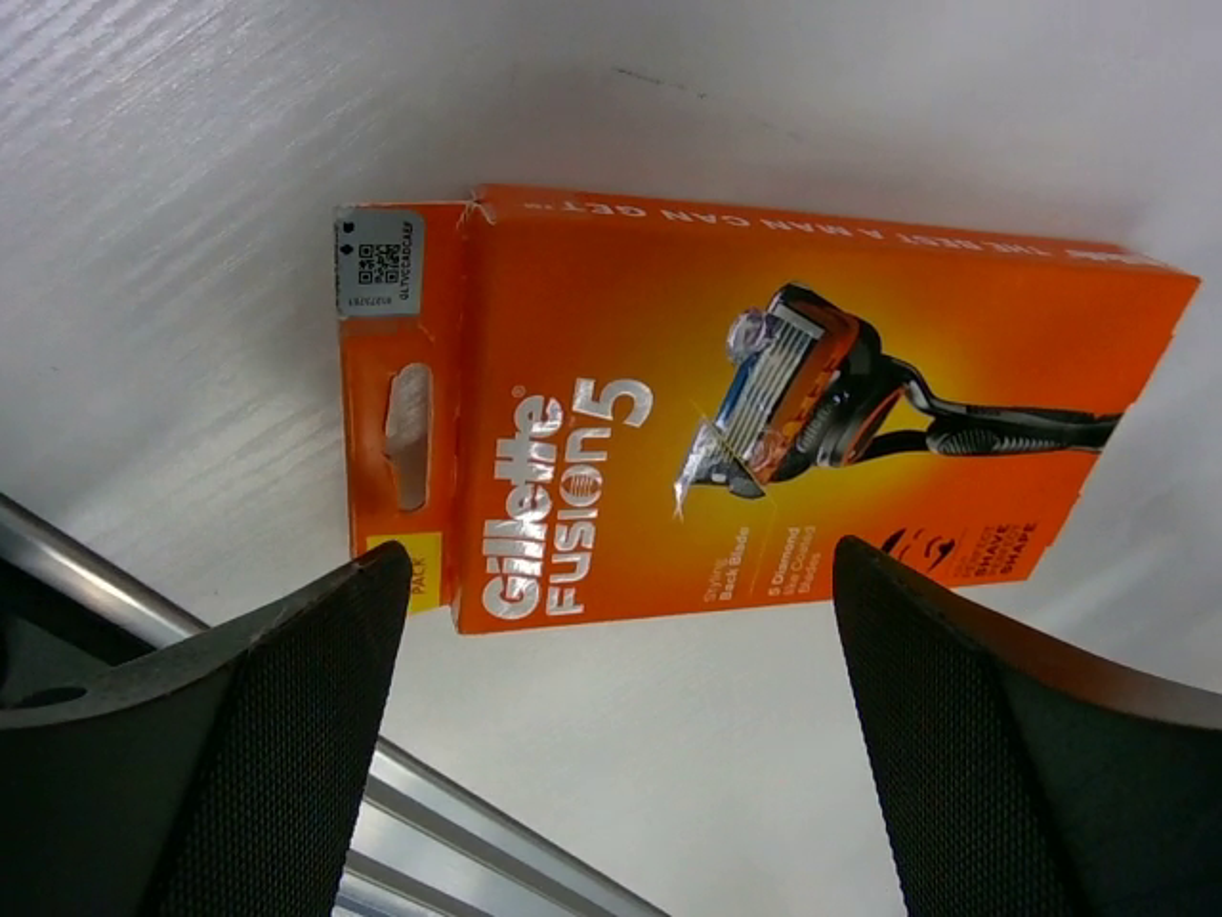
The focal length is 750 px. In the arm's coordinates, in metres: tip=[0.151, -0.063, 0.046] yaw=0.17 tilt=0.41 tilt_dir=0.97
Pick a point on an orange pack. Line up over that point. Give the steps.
Orange pack: pixel (625, 405)
Spot straight below the gripper: (586, 496)
Error right in the image ~ 0.009 m
Error up in the image ~ 0.022 m
Image right, in the arm's axes = (cos(yaw), sin(yaw)) = (cos(0.17), sin(0.17)) = (0.986, 0.169)
Image up, in the arm's axes = (-sin(yaw), cos(yaw)) = (-0.169, 0.986)
Move = error right * image right + error up * image up = 0.009 * (0.986, 0.169) + 0.022 * (-0.169, 0.986) = (0.005, 0.023) m
Target = tip + move = (0.151, -0.063) + (0.005, 0.023) = (0.156, -0.040) m
Length of the move = sqrt(0.005**2 + 0.023**2) = 0.024 m
Lined up already (within 0.02 m)? 0.024 >= 0.02, so no
